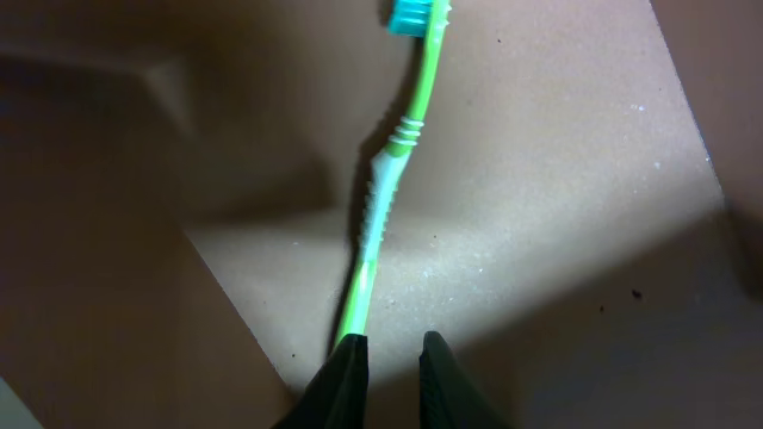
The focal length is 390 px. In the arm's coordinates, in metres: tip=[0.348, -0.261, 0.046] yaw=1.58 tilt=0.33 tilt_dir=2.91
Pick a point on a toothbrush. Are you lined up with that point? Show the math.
Toothbrush: pixel (422, 19)
Spot straight below the gripper: (370, 286)
Offset right in the image ≈ 0.016 m
Offset up in the image ≈ 0.093 m
Image right, in the arm's axes = (cos(yaw), sin(yaw)) = (cos(1.58), sin(1.58)) = (-0.009, 1.000)
Image up, in the arm's axes = (-sin(yaw), cos(yaw)) = (-1.000, -0.009)
Move = offset right × image right + offset up × image up = 0.016 × (-0.009, 1.000) + 0.093 × (-1.000, -0.009) = (-0.093, 0.015) m
Target = tip + move = (0.348, -0.261) + (-0.093, 0.015) = (0.255, -0.246) m
Distance to move = √((-0.093)² + 0.015²) = 0.094 m
Lined up (within 0.02 m)? 0.094 ≥ 0.02, so no
